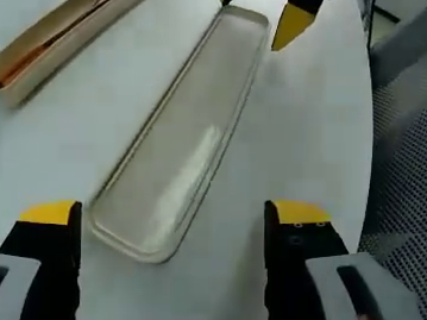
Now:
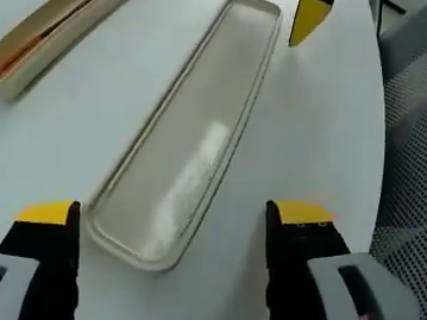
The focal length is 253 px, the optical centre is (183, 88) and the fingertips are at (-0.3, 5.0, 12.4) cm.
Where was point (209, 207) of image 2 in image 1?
[202, 204]
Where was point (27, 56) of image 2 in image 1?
[31, 65]
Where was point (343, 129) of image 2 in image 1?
[330, 133]
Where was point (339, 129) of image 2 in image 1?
[327, 133]
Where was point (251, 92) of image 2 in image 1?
[241, 97]
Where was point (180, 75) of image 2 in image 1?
[174, 82]
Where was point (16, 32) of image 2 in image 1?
[19, 41]
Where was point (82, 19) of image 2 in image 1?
[84, 30]
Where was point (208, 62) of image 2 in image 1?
[201, 69]
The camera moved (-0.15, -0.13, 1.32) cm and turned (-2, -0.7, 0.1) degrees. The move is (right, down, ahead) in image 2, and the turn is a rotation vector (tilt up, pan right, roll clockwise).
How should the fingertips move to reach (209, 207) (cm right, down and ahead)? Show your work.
Same point in image 1: (202, 204)
Lens distortion: significant, but it mostly cancels in the depth
With the camera's turn undone = (202, 204) rotated by (2, 0.7, -0.1) degrees = (205, 194)
Parallax in y = 194 - 207 = -13 px
Pixels from centre = 194 - 88 = 106 px
Depth = (focal length · move down - pixels from centre · move ahead) / parallax = (253 · (-0.13) - 106 · 1.32) / (-13) = (-32.89 - 139.92) / (-13) = -172.81 / (-13) = 13.3 cm
Right of the camera ≈ 1.6 cm
Down from the camera ≈ 6.8 cm
Offset = (right, down, depth) - fingertips = (1.6, 6.8, 13.3) - (-0.3, 5.0, 12.4) = (1.9, 1.8, 0.9) cm
Is that point where the fingertips would close? maybe
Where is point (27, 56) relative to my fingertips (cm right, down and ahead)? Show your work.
Same point in image 1: (31, 65)
Lens distortion: too large to triangulate
Depth by eye ≈ 16.4 cm
Right of the camera ≈ -11.7 cm
Down from the camera ≈ -2.4 cm
Offset = (right, down, depth) - fingertips = (-11.7, -2.4, 16.4) - (-0.3, 5.0, 12.4) = (-11.4, -7.4, 4.0) cm
Is that point where the fingertips would close? no
